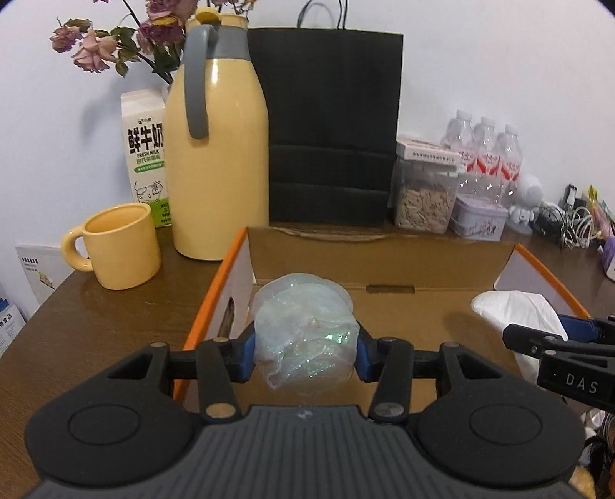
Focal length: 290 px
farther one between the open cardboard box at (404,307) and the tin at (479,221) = The tin.
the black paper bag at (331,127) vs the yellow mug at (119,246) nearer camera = The yellow mug.
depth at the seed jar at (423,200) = 437 mm.
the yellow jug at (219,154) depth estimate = 292 mm.
